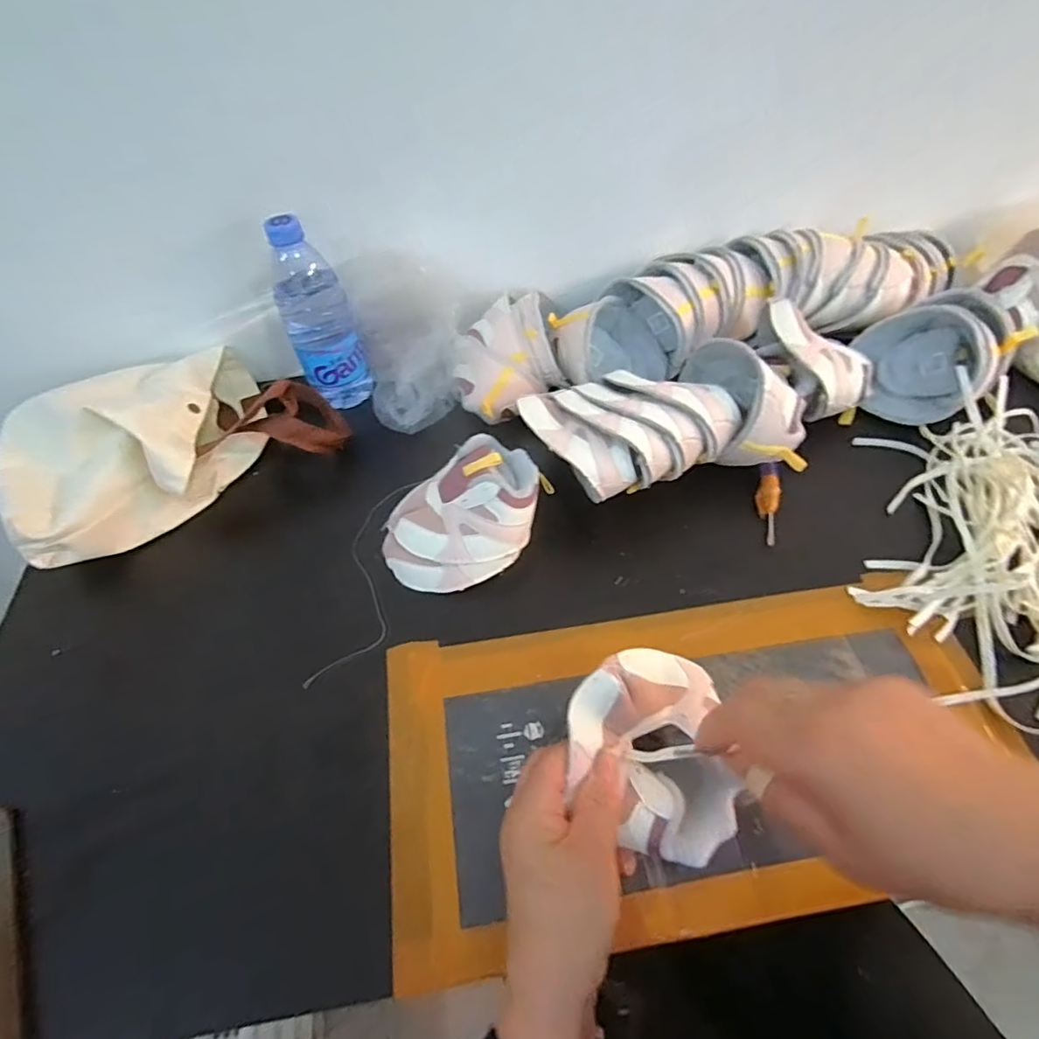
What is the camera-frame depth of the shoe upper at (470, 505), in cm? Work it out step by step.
Edges: (399, 583), (534, 463)
Real span across the line of sight ≈ 15.5 cm
Span in the image = sqrt((534 - 399)^2 + (583 - 463)^2) = 181 px
Focal length ≈ 560 px
Depth = focal length * real span / span in the image = 560 * 15.5 / 181 = 48.0 cm
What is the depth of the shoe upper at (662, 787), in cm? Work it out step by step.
Edges: (653, 648), (653, 857)
Real span across the line of sight ≈ 13.1 cm
Span in the image = 857 - 648 = 209 px
Depth = focal length * real span / span in the image = 560 * 13.1 / 209 = 35.1 cm
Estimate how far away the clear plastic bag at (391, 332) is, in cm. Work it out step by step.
Edges: (377, 253), (421, 431)
Real span across the line of sight ≈ 19.2 cm
Span in the image = sqrt((421 - 377)^2 + (431 - 253)^2) = 183 px
Depth = focal length * real span / span in the image = 560 * 19.2 / 183 = 58.8 cm
